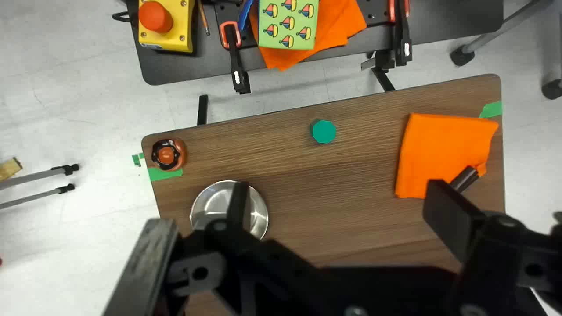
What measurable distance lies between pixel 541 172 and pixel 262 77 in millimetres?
1145

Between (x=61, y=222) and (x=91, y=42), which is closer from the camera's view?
(x=91, y=42)

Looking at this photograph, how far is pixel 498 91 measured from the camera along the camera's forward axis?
0.53 m

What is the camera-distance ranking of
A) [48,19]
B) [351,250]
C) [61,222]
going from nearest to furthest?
[351,250] → [48,19] → [61,222]

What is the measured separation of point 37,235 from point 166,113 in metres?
0.79

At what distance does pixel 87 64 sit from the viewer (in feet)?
3.96

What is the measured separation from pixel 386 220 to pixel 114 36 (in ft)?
3.76

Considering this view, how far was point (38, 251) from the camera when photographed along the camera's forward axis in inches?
54.97

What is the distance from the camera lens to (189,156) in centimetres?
55.6

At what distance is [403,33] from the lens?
1.660 feet

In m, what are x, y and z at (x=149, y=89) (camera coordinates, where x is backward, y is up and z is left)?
(-1.223, 0.264, 0.503)

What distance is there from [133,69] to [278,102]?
554 mm

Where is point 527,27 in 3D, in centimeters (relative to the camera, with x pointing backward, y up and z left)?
(-115.0, 47.0, -87.5)

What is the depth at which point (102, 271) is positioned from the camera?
55.84 inches

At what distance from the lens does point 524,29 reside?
3.777 feet

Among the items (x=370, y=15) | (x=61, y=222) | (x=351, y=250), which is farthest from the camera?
(x=61, y=222)

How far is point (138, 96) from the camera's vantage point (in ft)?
4.04

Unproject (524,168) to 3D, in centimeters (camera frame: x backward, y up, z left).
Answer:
(-125.8, -3.6, -94.5)

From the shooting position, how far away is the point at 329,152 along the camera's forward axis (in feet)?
1.85

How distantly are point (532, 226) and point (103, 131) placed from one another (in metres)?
1.76

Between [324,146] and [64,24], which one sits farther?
[64,24]

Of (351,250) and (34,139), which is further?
(34,139)

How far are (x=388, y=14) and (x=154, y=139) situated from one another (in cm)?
43.6
